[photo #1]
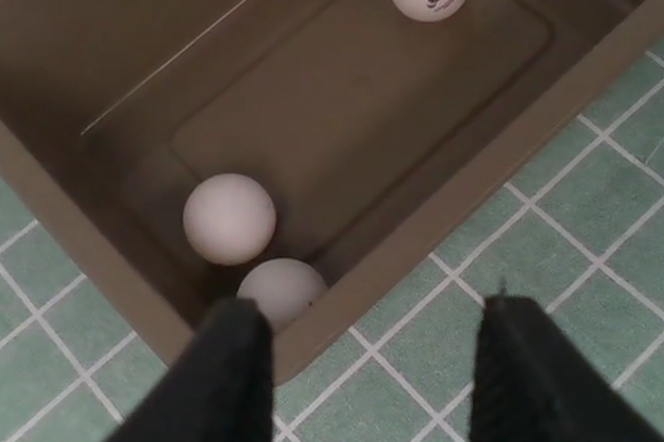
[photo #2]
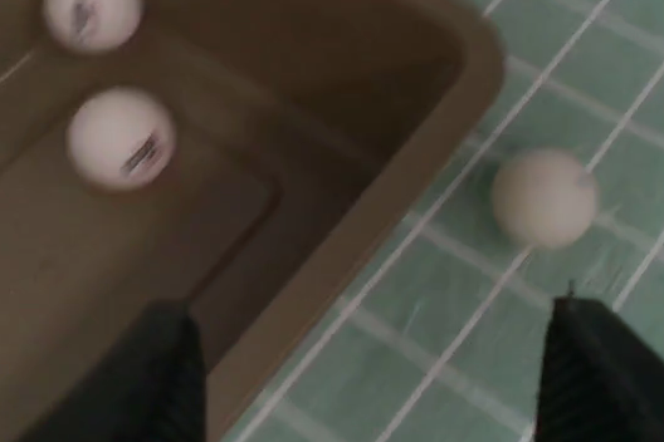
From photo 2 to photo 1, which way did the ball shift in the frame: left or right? left
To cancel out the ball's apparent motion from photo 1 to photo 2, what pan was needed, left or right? right
